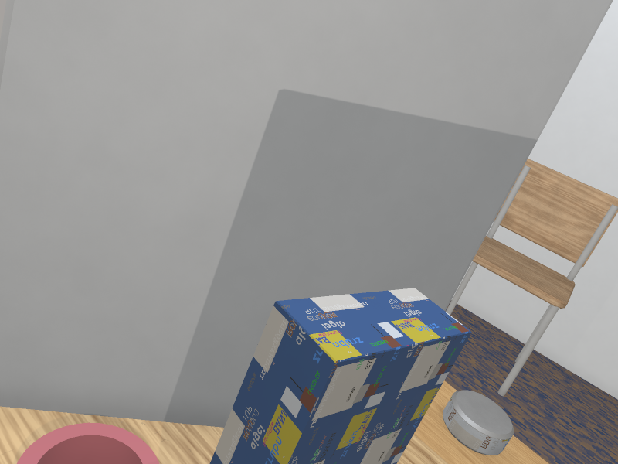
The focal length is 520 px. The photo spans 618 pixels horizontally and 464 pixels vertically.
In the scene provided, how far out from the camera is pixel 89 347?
45.2 cm

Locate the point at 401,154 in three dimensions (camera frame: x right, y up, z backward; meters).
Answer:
(0.078, 0.066, -0.443)

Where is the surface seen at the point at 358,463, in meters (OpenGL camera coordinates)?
(0.037, -0.173, -0.393)

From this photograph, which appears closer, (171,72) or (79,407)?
(171,72)

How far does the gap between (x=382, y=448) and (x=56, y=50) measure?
371mm

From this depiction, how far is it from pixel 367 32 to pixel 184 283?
25.0cm

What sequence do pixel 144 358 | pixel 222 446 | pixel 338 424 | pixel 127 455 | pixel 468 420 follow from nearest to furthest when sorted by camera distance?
pixel 338 424 < pixel 222 446 < pixel 127 455 < pixel 144 358 < pixel 468 420

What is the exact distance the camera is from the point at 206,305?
1.515 feet

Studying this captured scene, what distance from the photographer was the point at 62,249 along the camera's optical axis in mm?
408

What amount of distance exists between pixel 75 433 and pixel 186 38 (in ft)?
1.00

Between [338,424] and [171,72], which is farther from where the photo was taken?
[171,72]

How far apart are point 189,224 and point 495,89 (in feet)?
0.91

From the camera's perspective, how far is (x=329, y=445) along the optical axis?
345 mm

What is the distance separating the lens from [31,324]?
1.409 feet

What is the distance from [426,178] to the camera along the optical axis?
459 millimetres

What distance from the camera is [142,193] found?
40.4 centimetres

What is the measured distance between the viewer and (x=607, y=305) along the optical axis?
2454 millimetres

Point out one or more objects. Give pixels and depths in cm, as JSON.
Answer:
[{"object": "can", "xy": [477, 422], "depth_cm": 64.7}]
